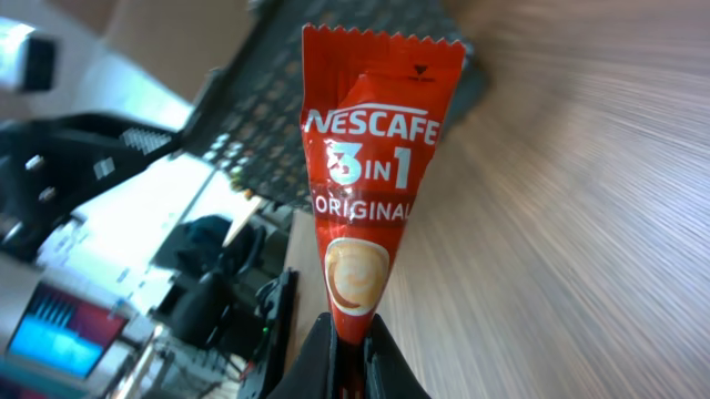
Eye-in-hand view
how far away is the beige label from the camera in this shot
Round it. 8 centimeters
